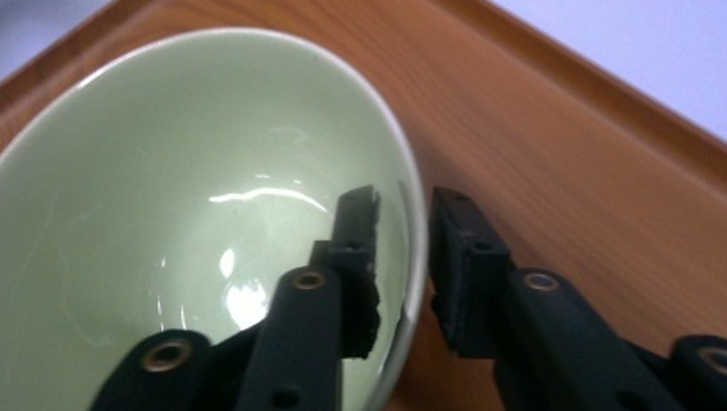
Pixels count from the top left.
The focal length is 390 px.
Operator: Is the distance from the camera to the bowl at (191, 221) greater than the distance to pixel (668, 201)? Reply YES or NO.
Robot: YES
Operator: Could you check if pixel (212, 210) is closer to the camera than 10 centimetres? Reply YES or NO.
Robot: NO
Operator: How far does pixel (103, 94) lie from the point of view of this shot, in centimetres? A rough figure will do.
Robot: about 13 centimetres
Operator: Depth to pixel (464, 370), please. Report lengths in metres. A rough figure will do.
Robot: about 0.13 metres
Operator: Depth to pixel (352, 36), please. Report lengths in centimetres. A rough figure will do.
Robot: about 19 centimetres
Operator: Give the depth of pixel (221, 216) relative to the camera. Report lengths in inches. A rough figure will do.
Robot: about 7 inches
